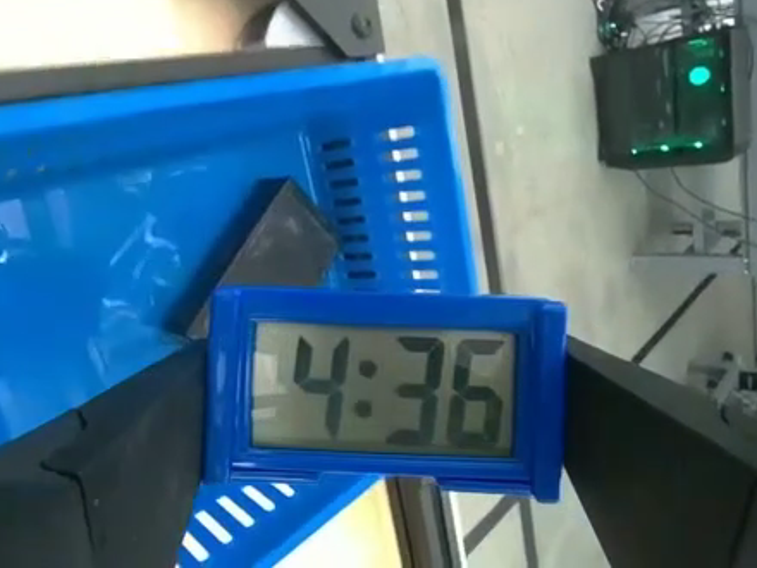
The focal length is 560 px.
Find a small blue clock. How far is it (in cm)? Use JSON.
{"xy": [396, 384], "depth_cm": 9.1}
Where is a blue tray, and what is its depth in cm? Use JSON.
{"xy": [26, 216], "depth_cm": 14.9}
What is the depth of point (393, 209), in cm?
20.4
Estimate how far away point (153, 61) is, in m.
0.151
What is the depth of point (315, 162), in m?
0.214
